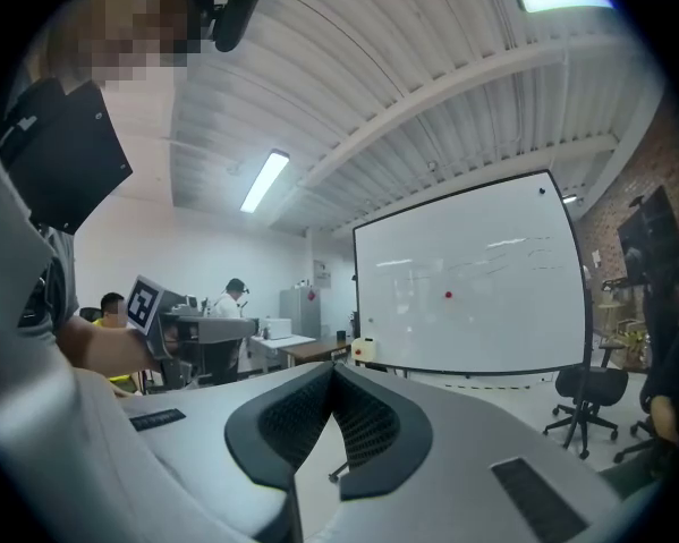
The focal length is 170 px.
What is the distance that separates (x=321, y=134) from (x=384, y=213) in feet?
6.769

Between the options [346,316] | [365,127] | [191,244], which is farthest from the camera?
[346,316]

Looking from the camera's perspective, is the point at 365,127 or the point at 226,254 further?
the point at 226,254

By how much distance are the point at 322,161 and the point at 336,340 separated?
247.3 centimetres

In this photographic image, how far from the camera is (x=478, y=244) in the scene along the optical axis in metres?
0.742

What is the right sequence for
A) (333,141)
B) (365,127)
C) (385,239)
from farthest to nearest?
(333,141), (365,127), (385,239)

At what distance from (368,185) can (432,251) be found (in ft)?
7.541

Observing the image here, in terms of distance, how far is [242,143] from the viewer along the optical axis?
5.464 feet

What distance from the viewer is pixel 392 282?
102.9 cm

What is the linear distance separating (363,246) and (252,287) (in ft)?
8.820

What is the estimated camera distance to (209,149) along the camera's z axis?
151.6 centimetres

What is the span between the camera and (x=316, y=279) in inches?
156.80

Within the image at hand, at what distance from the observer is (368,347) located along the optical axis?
38.33 inches

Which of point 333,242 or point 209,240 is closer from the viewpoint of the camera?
point 209,240

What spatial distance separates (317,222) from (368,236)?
307.9 cm

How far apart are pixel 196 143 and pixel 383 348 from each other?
2.874 metres

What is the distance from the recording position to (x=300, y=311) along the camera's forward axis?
2952 millimetres

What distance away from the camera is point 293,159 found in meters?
2.084

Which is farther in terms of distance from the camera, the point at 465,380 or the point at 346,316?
the point at 346,316

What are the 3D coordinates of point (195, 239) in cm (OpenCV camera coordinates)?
(-255.0, -57.5, 248.6)

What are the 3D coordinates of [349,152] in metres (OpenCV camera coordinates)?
(0.129, -1.390, 1.787)

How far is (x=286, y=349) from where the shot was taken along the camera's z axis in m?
1.837

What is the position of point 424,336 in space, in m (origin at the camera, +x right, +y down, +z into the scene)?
(0.463, 0.349, 0.854)
